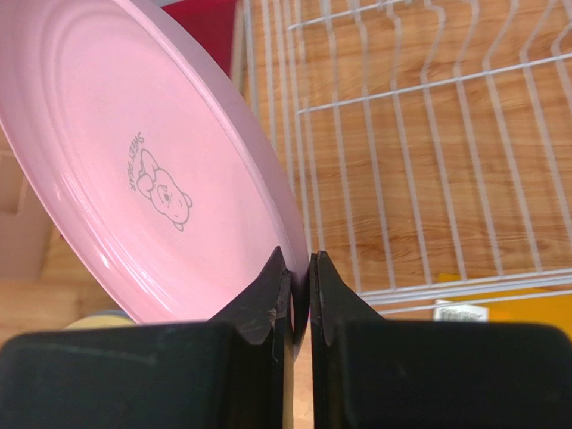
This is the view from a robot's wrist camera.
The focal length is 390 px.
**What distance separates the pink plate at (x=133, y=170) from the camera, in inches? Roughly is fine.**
8 inches

